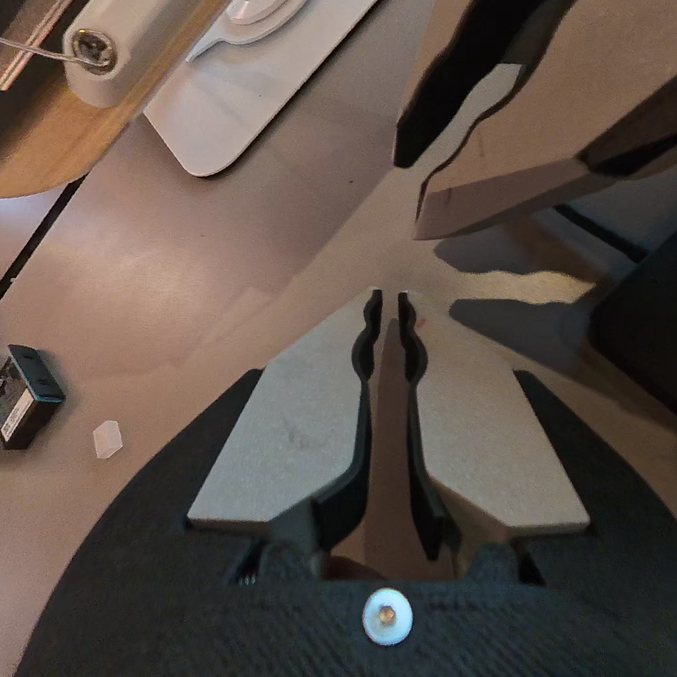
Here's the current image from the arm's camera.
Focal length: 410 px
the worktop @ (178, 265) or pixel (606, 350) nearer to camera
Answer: pixel (606, 350)
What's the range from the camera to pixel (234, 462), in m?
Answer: ~0.077 m
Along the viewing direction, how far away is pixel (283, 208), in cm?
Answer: ~21.1 cm
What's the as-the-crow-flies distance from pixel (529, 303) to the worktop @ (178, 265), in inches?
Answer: ~7.4 in
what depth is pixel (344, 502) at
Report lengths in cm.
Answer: ~7.2 cm
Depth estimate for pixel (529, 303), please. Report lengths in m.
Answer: ~0.136 m
